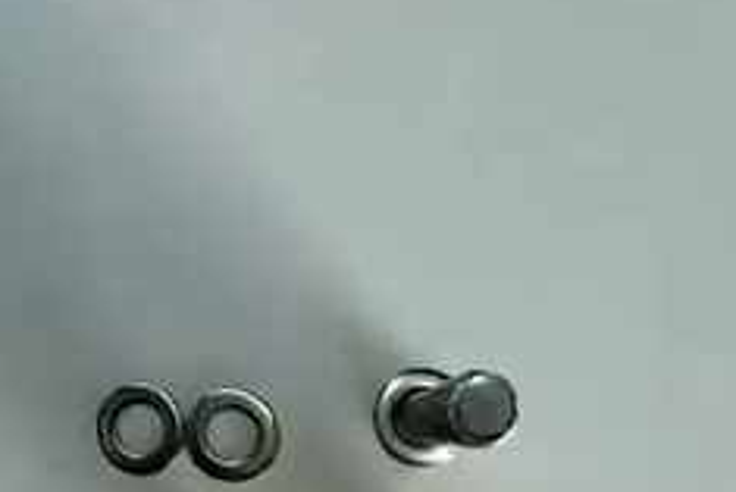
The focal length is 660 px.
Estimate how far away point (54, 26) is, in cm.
16.2
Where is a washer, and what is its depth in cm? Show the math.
Location: (223, 402)
Edges: (186, 435), (280, 435)
Size in the image = 280 - 186 = 94 px
True size ≈ 2.0 cm
Distance = focal length * true size / size in the image = 660 * 2.0 / 94 = 14.0 cm
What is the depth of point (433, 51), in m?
0.154
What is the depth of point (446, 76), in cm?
15.2
